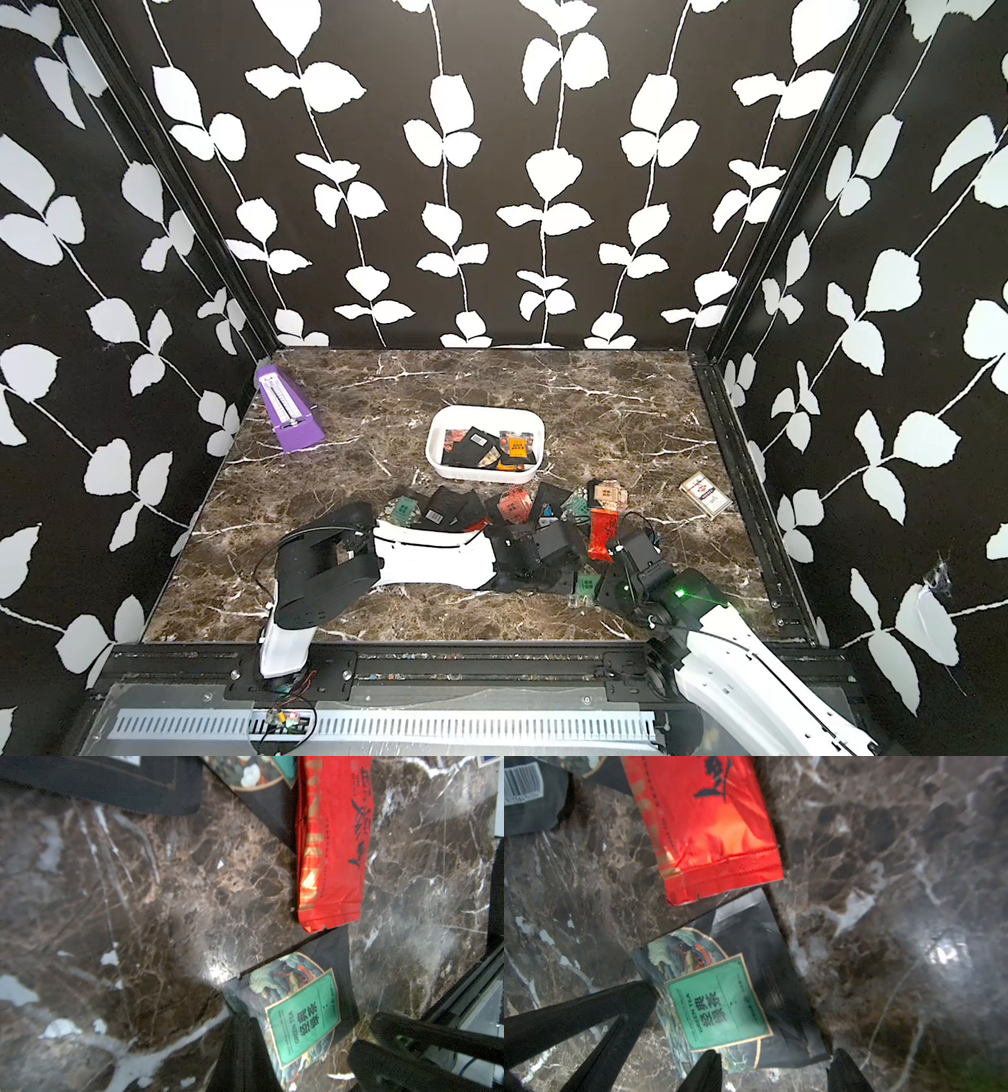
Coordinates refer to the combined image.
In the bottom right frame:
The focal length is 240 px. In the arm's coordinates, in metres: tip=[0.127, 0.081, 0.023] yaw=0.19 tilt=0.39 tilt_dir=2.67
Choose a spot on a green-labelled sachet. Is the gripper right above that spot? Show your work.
Green-labelled sachet: at (719, 1004)
Going straight down, the gripper lands at: (784, 1029)
Offset right in the picture: about -0.033 m
Offset up in the picture: about 0.006 m
Picture right, in the arm's axes = (cos(yaw), sin(yaw)) = (cos(0.19), sin(0.19)) = (0.982, 0.189)
Picture up, in the arm's axes = (-sin(yaw), cos(yaw)) = (-0.189, 0.982)
Move = offset right * picture right + offset up * picture up = -0.033 * (0.982, 0.189) + 0.006 * (-0.189, 0.982) = (-0.034, 0.000) m
Target = tip + move = (0.127, 0.081) + (-0.034, 0.000) = (0.093, 0.081) m
Distance to move = sqrt((-0.034)^2 + 0.000^2) = 0.034 m
Lined up (within 0.02 m)? 0.034 >= 0.02, so no
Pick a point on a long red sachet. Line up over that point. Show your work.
Long red sachet: at (699, 793)
Going straight down, the gripper lands at: (784, 1029)
Offset right in the picture: about -0.029 m
Offset up in the picture: about 0.093 m
Picture right, in the arm's axes = (cos(yaw), sin(yaw)) = (cos(0.19), sin(0.19)) = (0.982, 0.189)
Picture up, in the arm's axes = (-sin(yaw), cos(yaw)) = (-0.189, 0.982)
Move = offset right * picture right + offset up * picture up = -0.029 * (0.982, 0.189) + 0.093 * (-0.189, 0.982) = (-0.046, 0.086) m
Target = tip + move = (0.127, 0.081) + (-0.046, 0.086) = (0.081, 0.167) m
Distance to move = sqrt((-0.046)^2 + 0.086^2) = 0.098 m
Lined up to begin with (within 0.02 m)? 0.098 >= 0.02, so no
